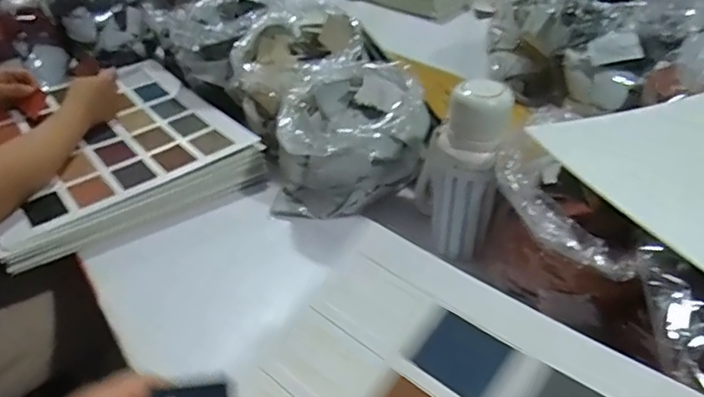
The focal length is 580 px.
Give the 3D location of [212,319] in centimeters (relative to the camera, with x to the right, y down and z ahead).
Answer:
(-17.5, 15.1, 72.1)

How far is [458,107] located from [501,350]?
0.307 metres

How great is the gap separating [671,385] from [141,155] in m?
0.735

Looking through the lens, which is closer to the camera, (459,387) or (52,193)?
(459,387)

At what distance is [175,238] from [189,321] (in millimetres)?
119

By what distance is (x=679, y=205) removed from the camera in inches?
23.83

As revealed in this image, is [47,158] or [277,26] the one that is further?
[277,26]

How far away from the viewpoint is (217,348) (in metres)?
0.702

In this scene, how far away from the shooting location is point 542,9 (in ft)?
3.294

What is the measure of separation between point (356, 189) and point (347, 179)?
20 mm

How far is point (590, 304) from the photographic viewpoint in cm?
56.2

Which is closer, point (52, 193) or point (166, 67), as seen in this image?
point (52, 193)

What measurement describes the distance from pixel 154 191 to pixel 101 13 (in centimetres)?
49.9

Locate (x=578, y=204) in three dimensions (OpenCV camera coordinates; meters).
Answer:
(0.255, 0.007, 0.647)

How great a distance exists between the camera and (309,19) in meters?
1.000

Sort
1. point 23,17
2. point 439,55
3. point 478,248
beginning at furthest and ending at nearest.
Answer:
point 439,55 > point 23,17 > point 478,248

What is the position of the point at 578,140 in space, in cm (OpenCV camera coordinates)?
(24.5, -6.3, 62.3)

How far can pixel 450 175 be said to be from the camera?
656 millimetres

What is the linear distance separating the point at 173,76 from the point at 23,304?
0.542 meters

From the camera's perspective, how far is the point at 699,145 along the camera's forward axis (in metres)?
0.611

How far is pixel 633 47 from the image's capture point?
0.865 meters

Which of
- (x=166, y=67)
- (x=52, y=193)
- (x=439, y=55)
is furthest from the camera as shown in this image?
(x=439, y=55)

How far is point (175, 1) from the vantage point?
1.215 m
